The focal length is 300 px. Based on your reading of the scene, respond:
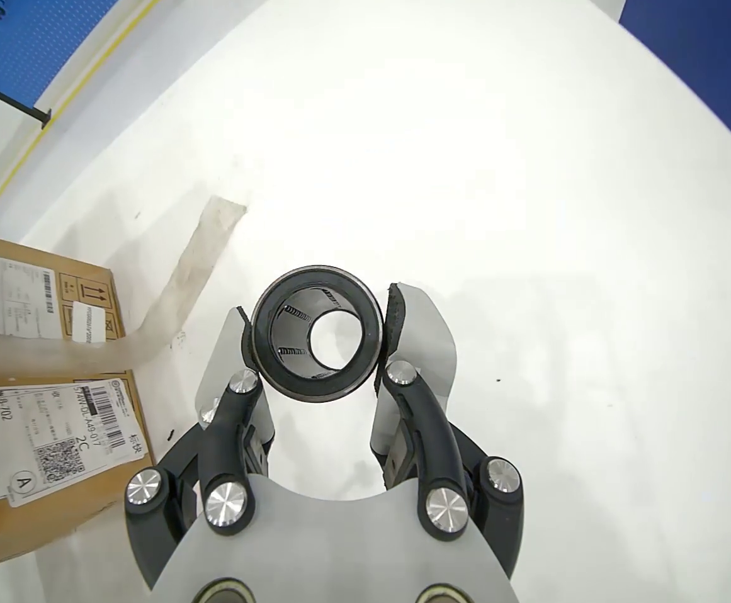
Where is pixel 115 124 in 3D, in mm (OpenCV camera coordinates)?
(-1462, -1035, 1605)

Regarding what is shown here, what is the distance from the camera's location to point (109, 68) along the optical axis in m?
1.788

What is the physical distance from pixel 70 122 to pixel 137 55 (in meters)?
0.702

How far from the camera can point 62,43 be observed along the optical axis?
1.714m

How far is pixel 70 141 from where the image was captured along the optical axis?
70.14 inches

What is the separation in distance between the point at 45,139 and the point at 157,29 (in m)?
1.233

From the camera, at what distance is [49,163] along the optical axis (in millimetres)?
1835

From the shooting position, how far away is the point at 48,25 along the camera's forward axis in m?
1.587

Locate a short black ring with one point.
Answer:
(314, 389)

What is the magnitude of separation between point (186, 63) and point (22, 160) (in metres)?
1.839

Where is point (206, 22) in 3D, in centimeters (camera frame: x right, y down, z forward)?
(-85.2, -150.2, 148.0)

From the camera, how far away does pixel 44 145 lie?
1.933 metres

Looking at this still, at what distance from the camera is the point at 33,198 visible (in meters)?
1.812

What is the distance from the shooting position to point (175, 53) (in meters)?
1.524
